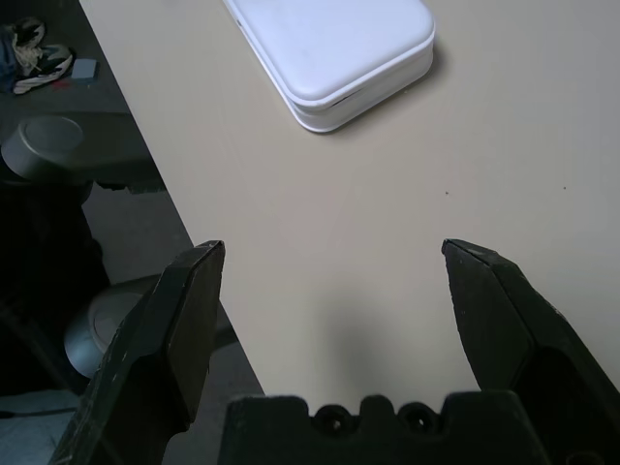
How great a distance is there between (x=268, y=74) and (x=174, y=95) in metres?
0.065

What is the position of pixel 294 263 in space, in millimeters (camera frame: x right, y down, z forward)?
(-5, 16, 200)

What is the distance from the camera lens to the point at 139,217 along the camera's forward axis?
113.4cm

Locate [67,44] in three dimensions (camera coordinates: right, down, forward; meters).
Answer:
(-0.849, -0.674, 1.352)

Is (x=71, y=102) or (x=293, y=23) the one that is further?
(x=71, y=102)

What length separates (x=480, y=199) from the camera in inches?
7.48

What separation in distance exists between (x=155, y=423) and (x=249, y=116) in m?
0.189

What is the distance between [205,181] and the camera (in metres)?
0.225

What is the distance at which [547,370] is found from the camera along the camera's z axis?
75 mm

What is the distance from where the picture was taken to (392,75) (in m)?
0.206

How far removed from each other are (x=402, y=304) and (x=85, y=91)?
147.3cm

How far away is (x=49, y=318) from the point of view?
33.9 cm

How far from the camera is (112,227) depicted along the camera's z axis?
1.143 metres

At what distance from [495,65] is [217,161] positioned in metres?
0.167

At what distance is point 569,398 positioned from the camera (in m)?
0.071

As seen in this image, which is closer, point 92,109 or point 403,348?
point 403,348

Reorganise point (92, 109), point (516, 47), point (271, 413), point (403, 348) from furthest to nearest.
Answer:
1. point (92, 109)
2. point (516, 47)
3. point (403, 348)
4. point (271, 413)

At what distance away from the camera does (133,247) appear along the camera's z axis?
1105 mm

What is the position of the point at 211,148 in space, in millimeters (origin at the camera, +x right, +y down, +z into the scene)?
(-56, -50, 230)

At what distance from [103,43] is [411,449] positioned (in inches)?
12.51

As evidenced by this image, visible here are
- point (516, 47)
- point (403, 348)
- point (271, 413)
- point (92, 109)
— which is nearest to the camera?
point (271, 413)

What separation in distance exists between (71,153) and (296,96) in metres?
0.324

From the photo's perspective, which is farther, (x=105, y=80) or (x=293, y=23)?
(x=105, y=80)
